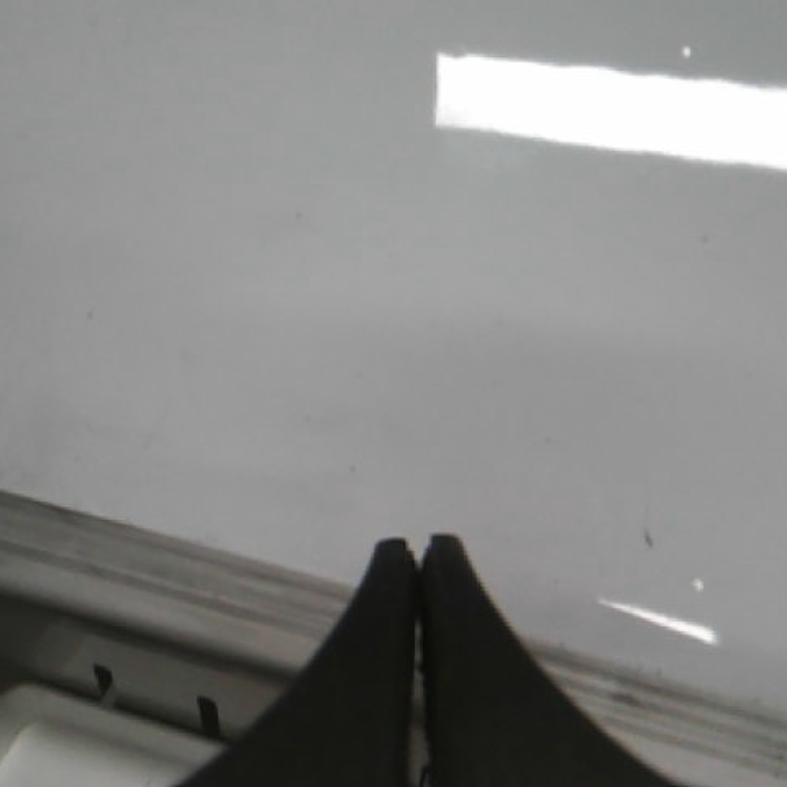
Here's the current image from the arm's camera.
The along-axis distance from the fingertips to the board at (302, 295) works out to 8.8 cm.
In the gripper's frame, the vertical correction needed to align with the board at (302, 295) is 2.2 cm up.
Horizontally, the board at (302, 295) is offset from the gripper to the left.
